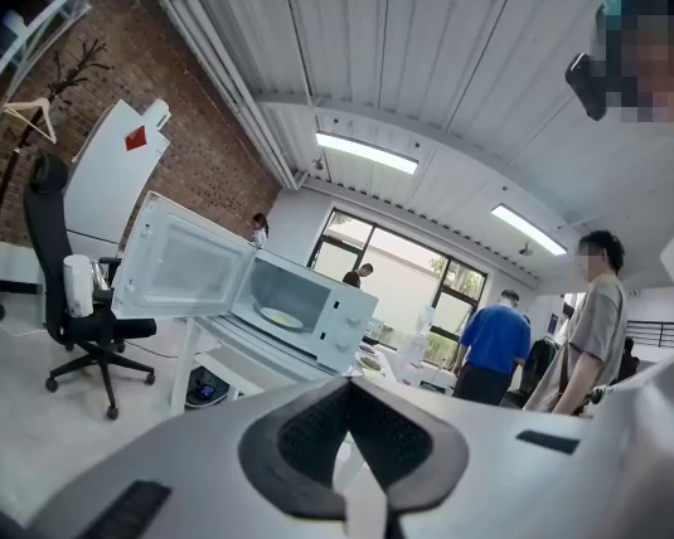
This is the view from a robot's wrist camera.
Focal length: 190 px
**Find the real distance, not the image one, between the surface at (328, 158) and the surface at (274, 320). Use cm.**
Approximately 262 centimeters

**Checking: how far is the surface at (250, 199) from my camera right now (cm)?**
Approximately 282 centimeters

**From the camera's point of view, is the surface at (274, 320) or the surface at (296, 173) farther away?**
The surface at (296, 173)

